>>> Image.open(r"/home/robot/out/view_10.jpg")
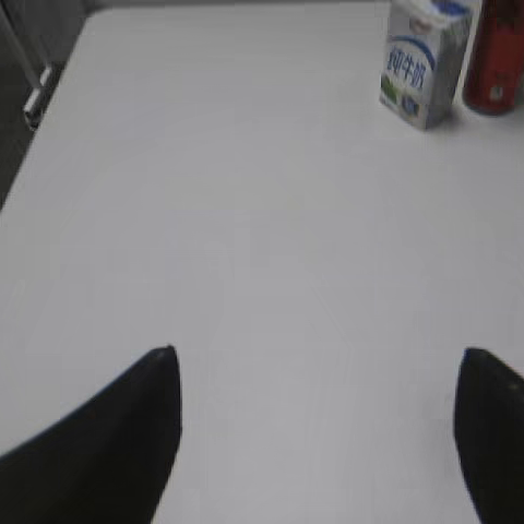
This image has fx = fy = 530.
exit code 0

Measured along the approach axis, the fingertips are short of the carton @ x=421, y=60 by 391 millimeters.
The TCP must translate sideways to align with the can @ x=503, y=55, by 167 millimeters to the right.
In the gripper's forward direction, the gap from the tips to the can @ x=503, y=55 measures 401 millimeters.
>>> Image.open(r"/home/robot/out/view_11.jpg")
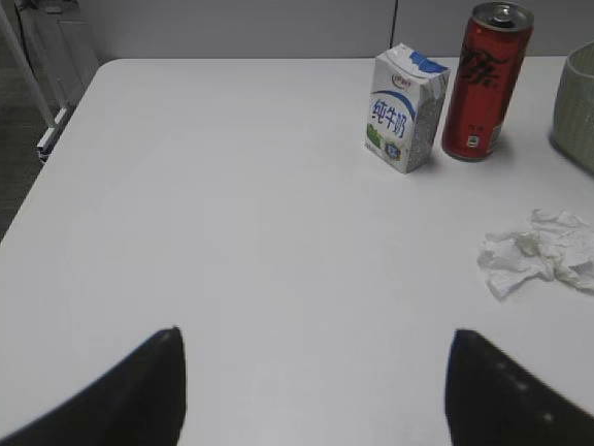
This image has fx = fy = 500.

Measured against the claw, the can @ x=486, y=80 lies right.
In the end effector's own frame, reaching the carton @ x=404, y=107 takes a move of 89 millimeters to the right, 16 millimeters up and 391 millimeters forward.
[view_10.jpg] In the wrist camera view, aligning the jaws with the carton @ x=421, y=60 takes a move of 94 millimeters to the right and 60 millimeters up.
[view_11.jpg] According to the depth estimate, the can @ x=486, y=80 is 465 millimeters from the camera.
